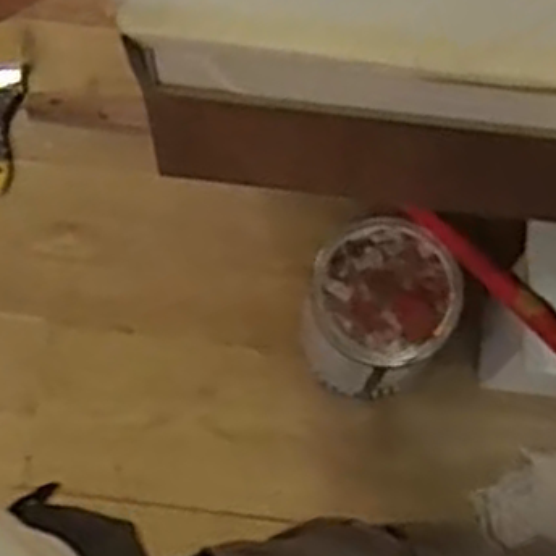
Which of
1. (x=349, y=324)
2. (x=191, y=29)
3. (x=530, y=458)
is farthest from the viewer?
(x=530, y=458)

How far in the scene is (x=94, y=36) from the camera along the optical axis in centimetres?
149.5

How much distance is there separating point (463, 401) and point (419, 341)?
201 millimetres

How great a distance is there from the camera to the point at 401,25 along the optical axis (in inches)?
23.46

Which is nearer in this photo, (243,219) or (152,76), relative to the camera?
(152,76)

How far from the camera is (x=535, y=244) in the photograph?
1.033 m

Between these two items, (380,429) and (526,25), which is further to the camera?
(380,429)

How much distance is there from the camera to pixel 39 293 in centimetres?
140.2

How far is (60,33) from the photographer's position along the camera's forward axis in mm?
1495

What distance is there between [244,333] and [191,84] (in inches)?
29.18

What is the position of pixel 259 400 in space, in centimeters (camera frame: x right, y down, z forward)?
(-2.3, 14.7, 135.4)

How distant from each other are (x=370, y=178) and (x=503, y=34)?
19.5 centimetres

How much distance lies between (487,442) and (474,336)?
13.1 centimetres

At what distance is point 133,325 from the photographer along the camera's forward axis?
4.437ft

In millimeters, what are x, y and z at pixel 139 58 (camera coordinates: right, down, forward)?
(-78, -123, 627)

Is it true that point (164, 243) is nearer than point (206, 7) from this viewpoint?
No

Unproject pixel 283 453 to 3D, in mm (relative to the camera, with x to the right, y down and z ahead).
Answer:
(7, 210, 1347)

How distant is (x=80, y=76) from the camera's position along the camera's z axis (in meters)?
1.517

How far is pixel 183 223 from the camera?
1407 millimetres

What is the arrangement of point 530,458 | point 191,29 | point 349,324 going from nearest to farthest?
point 191,29 < point 349,324 < point 530,458

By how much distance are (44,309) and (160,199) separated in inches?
7.87

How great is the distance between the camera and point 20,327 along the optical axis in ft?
4.506

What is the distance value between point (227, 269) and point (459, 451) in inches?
13.96
